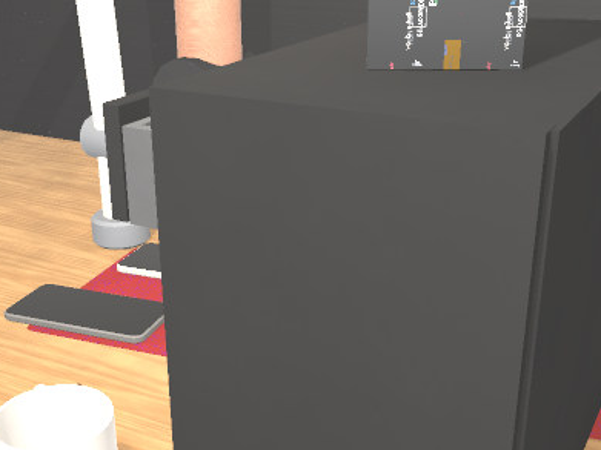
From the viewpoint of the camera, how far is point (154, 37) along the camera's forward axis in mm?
1394

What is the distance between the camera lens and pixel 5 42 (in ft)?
5.08

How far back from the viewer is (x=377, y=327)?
1.382ft

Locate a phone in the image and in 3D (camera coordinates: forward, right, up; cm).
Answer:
[88, 312], at (83.4, -21.1, -8.7)

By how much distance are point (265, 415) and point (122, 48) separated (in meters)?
1.08

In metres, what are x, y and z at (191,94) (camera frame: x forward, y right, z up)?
(0.430, -0.056, 0.067)

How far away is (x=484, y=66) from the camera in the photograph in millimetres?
478

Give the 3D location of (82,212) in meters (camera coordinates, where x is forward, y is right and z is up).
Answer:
(1.126, -0.293, 0.017)

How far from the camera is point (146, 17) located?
1.39m

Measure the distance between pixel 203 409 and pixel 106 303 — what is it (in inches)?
15.00

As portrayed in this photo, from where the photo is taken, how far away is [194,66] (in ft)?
3.42

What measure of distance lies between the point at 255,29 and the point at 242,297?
35.94 inches

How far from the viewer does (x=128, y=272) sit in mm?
938

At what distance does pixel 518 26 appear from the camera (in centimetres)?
46.8
